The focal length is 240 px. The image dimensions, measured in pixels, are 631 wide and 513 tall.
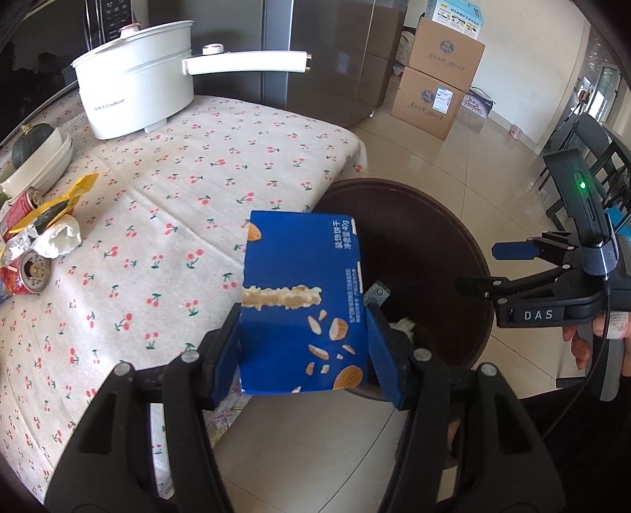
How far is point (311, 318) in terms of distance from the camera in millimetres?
105

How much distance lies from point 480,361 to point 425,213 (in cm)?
44.7

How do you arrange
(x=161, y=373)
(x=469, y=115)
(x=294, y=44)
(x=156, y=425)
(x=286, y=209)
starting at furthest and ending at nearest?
(x=469, y=115)
(x=294, y=44)
(x=286, y=209)
(x=156, y=425)
(x=161, y=373)

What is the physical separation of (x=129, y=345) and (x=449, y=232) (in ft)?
1.206

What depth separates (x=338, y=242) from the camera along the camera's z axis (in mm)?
123

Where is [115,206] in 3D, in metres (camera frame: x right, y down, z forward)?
(-0.209, -0.046, 0.204)

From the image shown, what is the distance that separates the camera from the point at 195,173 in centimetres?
24.0

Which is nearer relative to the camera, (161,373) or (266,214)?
(161,373)

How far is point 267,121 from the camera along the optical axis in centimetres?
31.9

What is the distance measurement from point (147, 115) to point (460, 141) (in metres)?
1.444

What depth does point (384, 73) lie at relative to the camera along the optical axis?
860 millimetres

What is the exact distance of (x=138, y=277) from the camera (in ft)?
0.522

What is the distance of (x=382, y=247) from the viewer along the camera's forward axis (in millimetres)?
377

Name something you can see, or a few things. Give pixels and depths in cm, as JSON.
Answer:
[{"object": "table", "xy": [197, 166], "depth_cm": 24.8}, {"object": "blue snack box", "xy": [300, 300], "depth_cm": 10.8}]

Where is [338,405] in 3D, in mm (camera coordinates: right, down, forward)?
(63, 295, 386)

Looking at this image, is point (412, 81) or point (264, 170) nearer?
point (264, 170)

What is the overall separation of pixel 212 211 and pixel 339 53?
1.910 feet

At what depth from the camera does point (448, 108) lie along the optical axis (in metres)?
0.889
